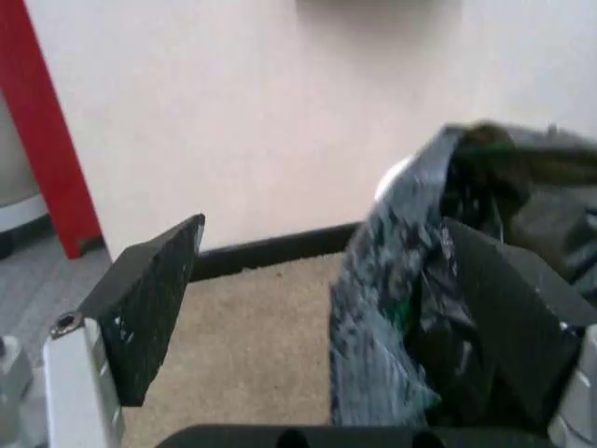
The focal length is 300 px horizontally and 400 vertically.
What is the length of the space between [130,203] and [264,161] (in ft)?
0.872

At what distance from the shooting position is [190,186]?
585 millimetres

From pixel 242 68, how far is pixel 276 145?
12.0cm

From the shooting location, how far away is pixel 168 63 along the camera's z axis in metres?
0.502

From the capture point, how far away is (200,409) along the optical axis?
0.456 metres

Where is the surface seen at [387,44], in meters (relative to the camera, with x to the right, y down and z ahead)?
(0.166, -0.250, 0.548)

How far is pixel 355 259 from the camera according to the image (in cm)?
18.4

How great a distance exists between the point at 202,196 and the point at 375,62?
0.382 metres

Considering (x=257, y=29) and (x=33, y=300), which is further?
(x=33, y=300)

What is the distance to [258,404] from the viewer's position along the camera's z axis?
1.502ft

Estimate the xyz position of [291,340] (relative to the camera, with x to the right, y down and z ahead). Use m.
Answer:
(-0.010, 0.151, 0.537)

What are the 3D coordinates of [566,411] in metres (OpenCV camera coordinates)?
(0.064, 0.033, 0.072)

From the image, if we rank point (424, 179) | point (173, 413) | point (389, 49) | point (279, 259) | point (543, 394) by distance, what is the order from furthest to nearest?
point (279, 259) → point (389, 49) → point (173, 413) → point (424, 179) → point (543, 394)

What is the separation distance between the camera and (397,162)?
2.100ft

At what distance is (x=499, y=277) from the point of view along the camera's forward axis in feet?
0.301

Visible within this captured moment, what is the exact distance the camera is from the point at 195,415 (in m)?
0.450

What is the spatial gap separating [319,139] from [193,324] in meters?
0.362

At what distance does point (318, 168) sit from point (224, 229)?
0.714 ft

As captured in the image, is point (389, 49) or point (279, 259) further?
point (279, 259)

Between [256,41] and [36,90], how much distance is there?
1.507 feet

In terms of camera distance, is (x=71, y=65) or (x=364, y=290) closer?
(x=364, y=290)

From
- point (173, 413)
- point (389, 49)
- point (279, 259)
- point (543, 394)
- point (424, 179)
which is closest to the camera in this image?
point (543, 394)

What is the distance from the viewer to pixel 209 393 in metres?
0.473
